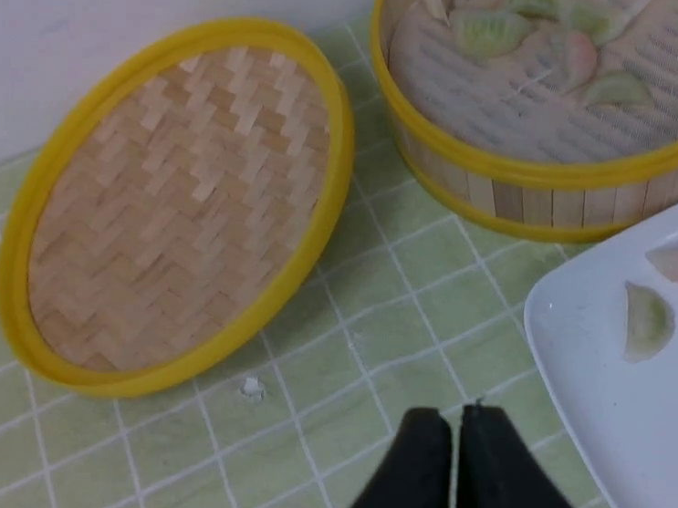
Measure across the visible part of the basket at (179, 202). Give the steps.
Physical size ≈ 26.1 cm
Edges: (34, 371), (317, 48)
Size in pixels = √((317 - 34)² + (371 - 48)²) = 429 px
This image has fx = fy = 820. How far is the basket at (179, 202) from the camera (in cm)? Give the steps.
Depth = focal length · physical size / size in pixels = 820 · 26.1 / 429 = 49.9 cm
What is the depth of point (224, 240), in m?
0.517
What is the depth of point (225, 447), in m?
0.480
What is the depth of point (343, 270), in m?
0.529
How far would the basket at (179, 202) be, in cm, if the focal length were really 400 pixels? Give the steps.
Depth = focal length · physical size / size in pixels = 400 · 26.1 / 429 = 24.3 cm
